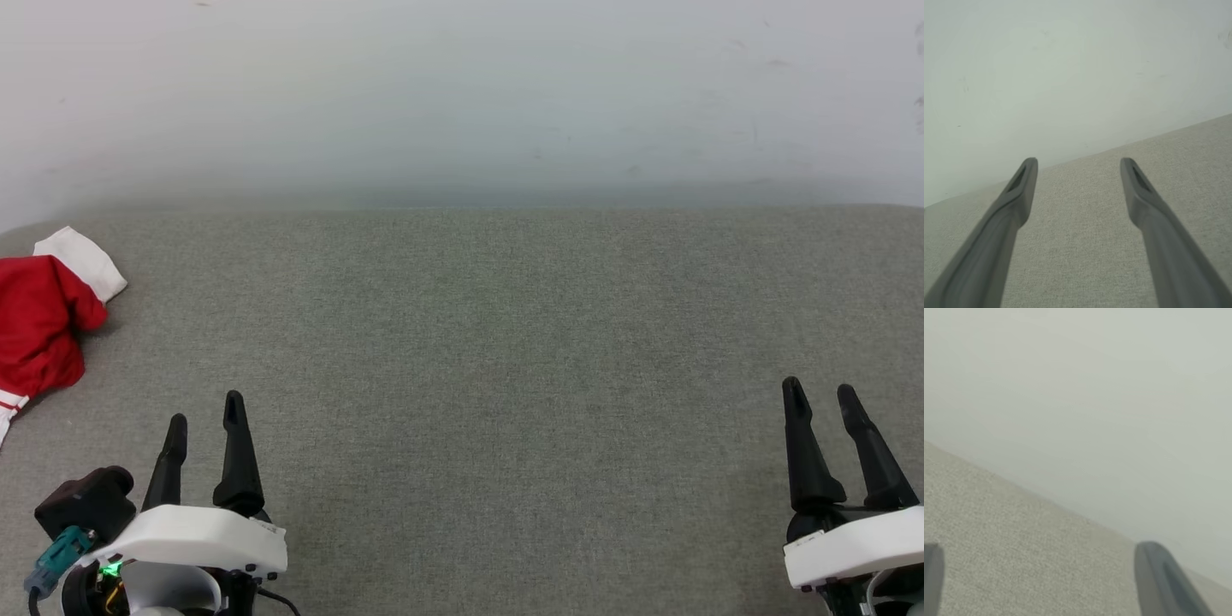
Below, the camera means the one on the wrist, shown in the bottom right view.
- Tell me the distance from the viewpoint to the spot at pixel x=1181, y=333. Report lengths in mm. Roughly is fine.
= 589
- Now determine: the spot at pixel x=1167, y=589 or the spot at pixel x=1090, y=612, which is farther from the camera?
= spot at pixel x=1090, y=612
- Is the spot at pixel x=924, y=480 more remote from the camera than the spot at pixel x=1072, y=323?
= No
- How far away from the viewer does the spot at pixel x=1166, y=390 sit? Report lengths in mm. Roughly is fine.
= 615
